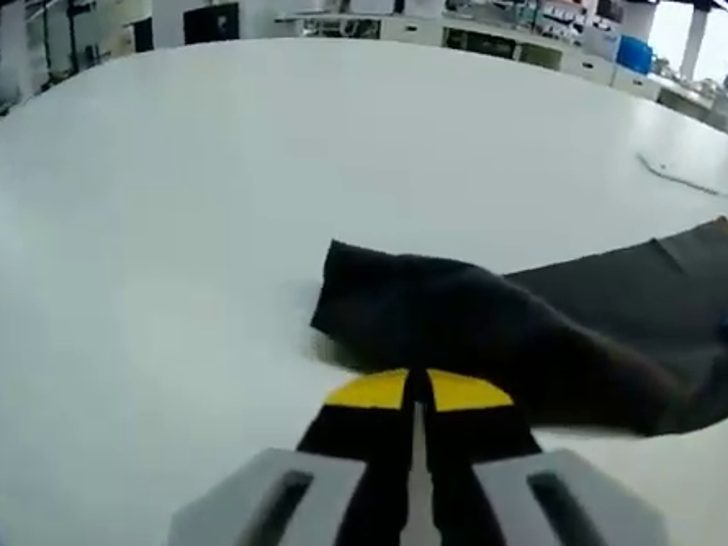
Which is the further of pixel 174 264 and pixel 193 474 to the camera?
pixel 174 264

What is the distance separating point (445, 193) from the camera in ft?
0.752

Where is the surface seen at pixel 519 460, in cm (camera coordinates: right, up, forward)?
(3.3, -4.4, 6.5)

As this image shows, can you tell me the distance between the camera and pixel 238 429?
11.8 cm

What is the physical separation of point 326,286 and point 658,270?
0.687ft

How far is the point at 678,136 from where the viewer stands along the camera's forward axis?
16.64 inches

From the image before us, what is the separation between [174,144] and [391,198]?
238 mm

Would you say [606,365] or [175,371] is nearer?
[606,365]

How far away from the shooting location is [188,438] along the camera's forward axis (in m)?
0.112

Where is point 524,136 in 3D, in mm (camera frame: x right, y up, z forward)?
(169, 144, 319)

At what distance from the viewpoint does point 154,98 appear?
16.86 inches

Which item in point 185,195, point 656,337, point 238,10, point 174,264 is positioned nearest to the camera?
point 656,337

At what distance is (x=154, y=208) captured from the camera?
8.59 inches

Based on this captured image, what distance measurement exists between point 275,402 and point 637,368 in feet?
0.477

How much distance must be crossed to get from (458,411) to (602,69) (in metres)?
2.444

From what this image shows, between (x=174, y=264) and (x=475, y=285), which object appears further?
(x=174, y=264)

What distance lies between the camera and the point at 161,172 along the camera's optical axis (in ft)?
0.838

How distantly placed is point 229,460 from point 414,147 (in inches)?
10.44

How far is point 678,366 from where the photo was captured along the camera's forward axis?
0.114 metres

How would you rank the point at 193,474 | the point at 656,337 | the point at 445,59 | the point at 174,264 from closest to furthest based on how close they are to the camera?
the point at 193,474 < the point at 656,337 < the point at 174,264 < the point at 445,59

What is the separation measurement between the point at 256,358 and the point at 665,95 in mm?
3411

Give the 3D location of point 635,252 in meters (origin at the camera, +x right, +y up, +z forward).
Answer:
(0.182, 0.008, 0.181)

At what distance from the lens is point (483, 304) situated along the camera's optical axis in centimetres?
11.9
